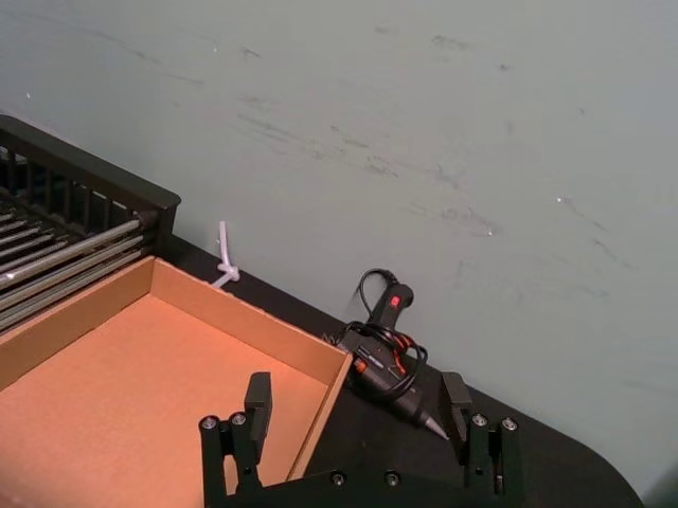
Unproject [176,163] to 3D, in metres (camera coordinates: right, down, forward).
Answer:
(-0.184, -0.108, 0.462)

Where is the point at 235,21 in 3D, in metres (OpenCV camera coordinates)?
(-0.099, -0.224, 0.388)

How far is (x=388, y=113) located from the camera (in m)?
0.371

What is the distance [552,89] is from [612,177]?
0.282 feet

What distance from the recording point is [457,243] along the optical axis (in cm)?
39.2

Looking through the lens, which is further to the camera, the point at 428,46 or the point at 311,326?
the point at 311,326

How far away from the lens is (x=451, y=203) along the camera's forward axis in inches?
14.99

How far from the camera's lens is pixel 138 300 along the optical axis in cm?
37.3

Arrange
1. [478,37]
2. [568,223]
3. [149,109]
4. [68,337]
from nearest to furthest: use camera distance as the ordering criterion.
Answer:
[68,337] → [478,37] → [568,223] → [149,109]

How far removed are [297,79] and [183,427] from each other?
1.012 feet

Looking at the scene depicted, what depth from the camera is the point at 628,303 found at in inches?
14.28

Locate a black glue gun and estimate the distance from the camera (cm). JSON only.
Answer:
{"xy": [387, 360], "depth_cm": 36.0}

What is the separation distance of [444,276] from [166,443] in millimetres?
275

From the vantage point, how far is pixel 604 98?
0.316 metres

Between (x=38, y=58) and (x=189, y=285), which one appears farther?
(x=38, y=58)

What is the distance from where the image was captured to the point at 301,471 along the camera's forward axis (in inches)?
9.51

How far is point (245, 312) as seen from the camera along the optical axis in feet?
1.183

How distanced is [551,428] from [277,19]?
0.476 m
